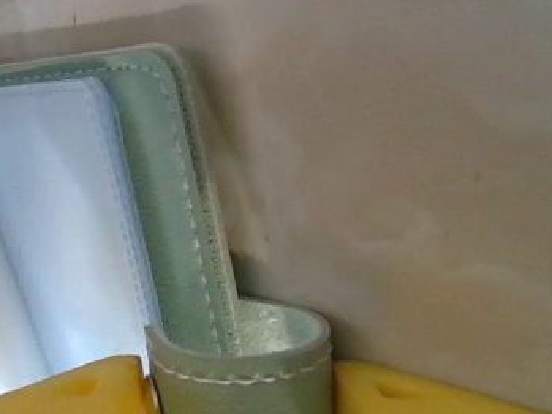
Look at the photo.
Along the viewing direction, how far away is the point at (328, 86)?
7.4 cm
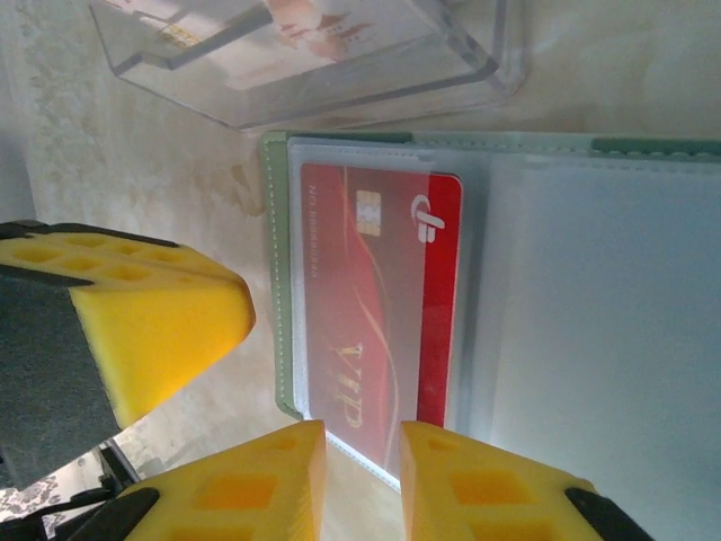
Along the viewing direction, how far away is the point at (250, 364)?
20.0 cm
